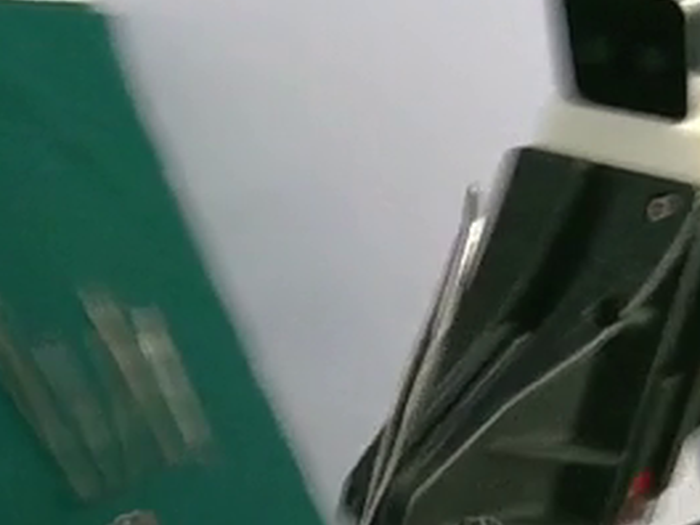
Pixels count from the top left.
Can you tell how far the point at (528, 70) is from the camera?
82.6 centimeters
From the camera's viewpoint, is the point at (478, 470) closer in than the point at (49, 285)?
yep
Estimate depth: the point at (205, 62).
88.1 centimeters
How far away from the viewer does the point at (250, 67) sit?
87.4 centimeters
